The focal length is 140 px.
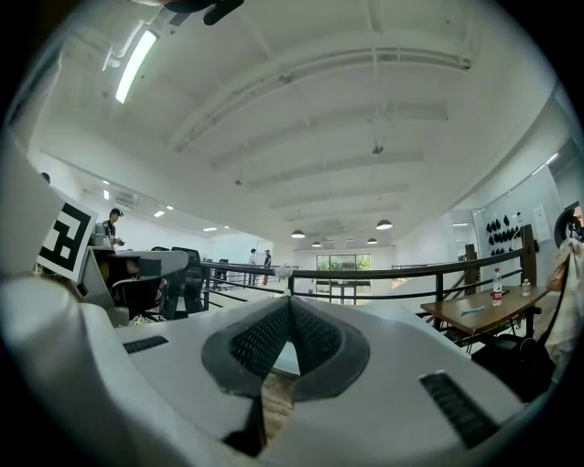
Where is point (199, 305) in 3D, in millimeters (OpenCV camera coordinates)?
(-999, 780, 1234)

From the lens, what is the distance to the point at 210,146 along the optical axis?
2476 mm

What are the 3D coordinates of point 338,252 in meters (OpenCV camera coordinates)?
(2.308, 0.944, 6.680)

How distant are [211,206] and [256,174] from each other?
207.7 cm

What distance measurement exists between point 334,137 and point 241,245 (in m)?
5.56

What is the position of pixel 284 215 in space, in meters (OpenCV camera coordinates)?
(-0.340, -0.782, 5.992)

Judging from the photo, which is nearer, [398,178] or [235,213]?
[398,178]

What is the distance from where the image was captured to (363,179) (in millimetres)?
3535

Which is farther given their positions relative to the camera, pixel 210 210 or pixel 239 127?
pixel 210 210

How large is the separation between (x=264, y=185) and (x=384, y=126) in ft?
11.19

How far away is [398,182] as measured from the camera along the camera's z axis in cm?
332.9

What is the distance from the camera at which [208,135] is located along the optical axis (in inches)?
86.83

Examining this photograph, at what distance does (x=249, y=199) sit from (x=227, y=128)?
2.81 metres

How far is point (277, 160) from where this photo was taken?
3.15 meters

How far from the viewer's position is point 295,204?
4950mm

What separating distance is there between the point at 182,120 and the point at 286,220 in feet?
17.17

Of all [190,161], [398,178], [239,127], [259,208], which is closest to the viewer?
[239,127]

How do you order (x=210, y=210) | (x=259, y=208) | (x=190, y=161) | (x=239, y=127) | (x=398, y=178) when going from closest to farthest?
(x=239, y=127) → (x=190, y=161) → (x=398, y=178) → (x=210, y=210) → (x=259, y=208)

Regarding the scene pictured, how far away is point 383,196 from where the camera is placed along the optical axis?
397.5 centimetres

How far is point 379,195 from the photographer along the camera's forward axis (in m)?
3.94

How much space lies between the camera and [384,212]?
15.444 ft

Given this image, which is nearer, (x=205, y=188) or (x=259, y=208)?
(x=205, y=188)

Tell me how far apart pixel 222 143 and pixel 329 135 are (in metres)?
2.23
